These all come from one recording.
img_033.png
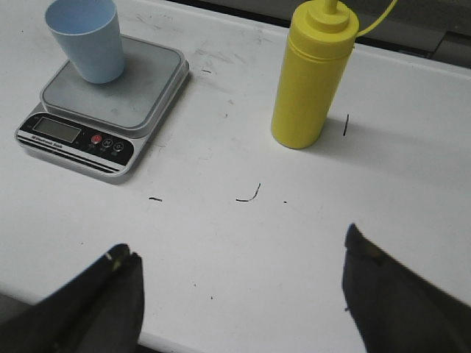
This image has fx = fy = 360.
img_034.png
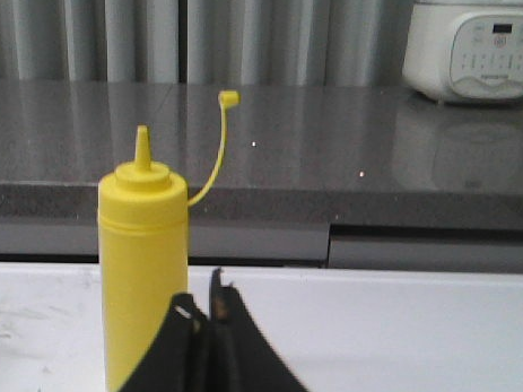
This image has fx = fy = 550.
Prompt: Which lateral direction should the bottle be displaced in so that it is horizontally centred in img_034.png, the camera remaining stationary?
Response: right

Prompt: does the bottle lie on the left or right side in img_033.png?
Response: right

